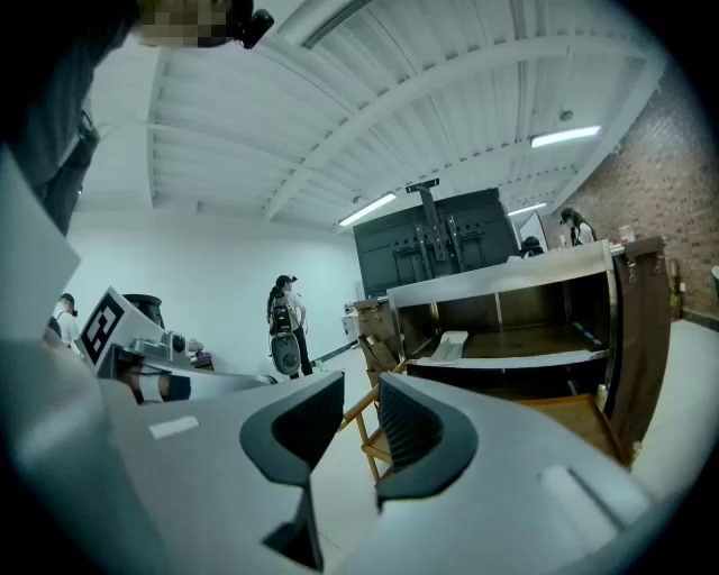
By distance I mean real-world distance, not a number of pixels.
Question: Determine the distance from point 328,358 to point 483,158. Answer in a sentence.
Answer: The estimated distance from point 483,158 to point 328,358 is 429cm.

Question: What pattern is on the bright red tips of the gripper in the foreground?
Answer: The gripper tips are black or dark grey, not red, and their inner faces are ridged.

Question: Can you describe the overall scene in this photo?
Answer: A wide fisheye view shows a bright indoor room with a white beamed ceiling, strip lights and a brick wall on the right. A dark open-shelved unit stands on the right with the back of a large black screen beyond it, and several people are around the room. Gripper jaws with dark tips fill the foreground.

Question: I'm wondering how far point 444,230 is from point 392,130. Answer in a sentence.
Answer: Point 444,230 lies at a distance from point 392,130 of about 156cm.

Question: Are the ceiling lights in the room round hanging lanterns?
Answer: No, they are long strips.

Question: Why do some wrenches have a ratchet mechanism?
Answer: It lets you keep turning a fastener by swinging the handle back and forth without taking the wrench off.

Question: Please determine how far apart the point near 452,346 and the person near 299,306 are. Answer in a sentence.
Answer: The distance of the point near 452,346 from the person near 299,306 is about 172cm.

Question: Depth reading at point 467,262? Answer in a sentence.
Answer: The photo places point 467,262 at a depth of 101cm.

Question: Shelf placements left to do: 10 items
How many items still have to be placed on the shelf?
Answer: 10 items

